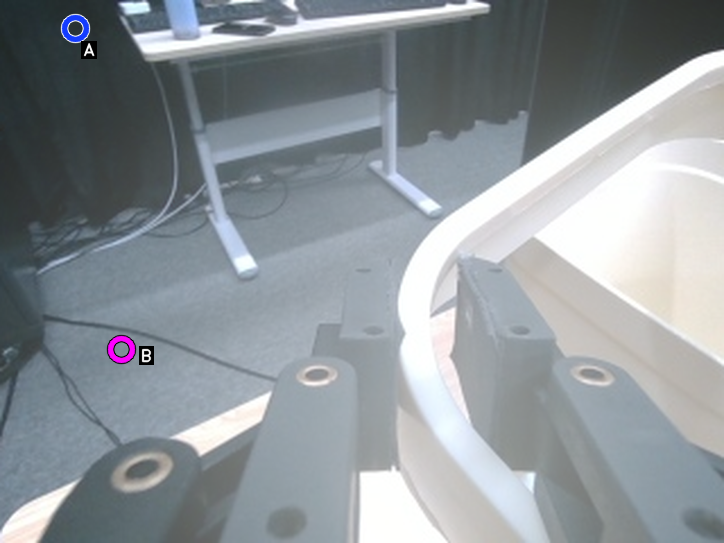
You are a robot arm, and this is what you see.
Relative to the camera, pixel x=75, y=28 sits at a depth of 5.2 feet.
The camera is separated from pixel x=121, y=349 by 4.6 feet.
